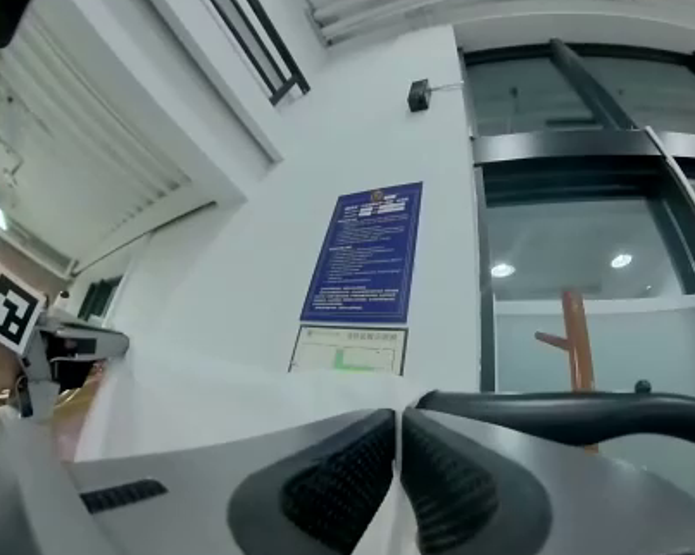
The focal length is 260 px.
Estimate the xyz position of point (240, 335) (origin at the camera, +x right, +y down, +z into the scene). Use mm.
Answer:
(-341, 180, 813)

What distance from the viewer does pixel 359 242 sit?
0.749 metres

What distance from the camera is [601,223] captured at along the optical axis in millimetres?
802

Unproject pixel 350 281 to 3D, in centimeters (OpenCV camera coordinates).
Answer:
(0.9, 1.2, 69.1)

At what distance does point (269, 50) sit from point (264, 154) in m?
1.053

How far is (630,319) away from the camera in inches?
21.81

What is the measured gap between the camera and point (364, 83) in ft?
4.988

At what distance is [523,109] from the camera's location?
1394mm

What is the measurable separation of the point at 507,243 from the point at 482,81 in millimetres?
1834

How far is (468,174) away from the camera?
0.695 metres

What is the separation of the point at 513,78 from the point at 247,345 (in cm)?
269.4

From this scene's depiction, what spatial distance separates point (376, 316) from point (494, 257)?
669 millimetres

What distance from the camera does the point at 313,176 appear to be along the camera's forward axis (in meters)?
1.102

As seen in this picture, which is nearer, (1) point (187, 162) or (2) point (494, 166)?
(2) point (494, 166)

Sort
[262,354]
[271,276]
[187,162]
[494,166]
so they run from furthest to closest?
[187,162], [494,166], [271,276], [262,354]

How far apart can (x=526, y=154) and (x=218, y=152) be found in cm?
142.4

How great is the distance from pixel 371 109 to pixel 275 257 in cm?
92.9

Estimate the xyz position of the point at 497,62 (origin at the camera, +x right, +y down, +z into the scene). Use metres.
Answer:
(1.359, -2.136, 1.853)

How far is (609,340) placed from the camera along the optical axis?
0.569 metres

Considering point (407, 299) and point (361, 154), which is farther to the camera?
point (361, 154)

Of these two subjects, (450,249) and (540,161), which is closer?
(450,249)

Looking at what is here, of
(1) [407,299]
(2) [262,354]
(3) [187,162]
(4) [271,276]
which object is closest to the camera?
(1) [407,299]

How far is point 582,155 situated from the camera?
79.6 centimetres
